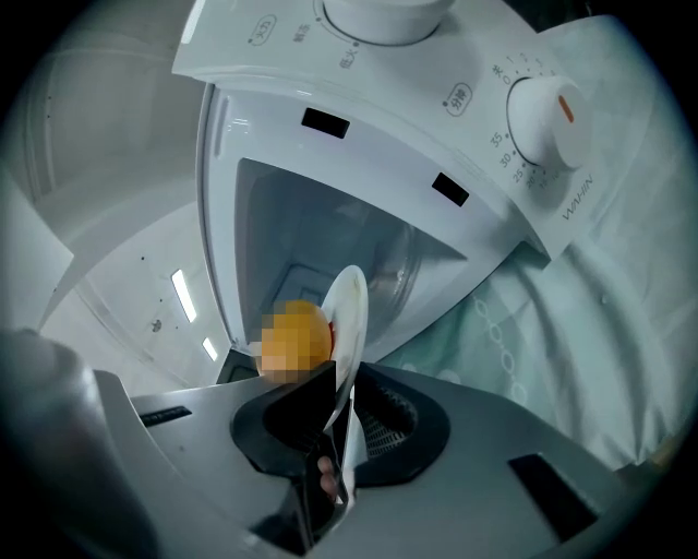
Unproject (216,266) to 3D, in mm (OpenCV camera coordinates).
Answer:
(-123, -13, 132)

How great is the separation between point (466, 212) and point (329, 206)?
309mm

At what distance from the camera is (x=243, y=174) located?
86 mm

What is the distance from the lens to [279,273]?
0.36 meters

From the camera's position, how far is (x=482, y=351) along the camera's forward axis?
11.4 centimetres

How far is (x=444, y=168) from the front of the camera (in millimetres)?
72

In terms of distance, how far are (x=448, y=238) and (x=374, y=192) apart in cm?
6.1

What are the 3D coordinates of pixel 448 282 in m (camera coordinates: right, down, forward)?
(0.089, 0.001, 0.133)

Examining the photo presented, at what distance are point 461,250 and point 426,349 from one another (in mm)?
128

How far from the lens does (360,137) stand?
0.07m

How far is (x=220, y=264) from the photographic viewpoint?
13.0cm

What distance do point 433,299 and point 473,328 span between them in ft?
0.16

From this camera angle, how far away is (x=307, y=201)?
0.33 metres

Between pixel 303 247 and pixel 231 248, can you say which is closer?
pixel 231 248

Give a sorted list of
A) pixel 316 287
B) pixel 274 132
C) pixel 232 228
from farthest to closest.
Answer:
pixel 316 287 > pixel 232 228 > pixel 274 132

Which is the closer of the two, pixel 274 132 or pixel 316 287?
pixel 274 132

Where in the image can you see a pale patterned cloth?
(544, 359)

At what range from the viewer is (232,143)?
68 mm

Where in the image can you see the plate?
(352, 311)
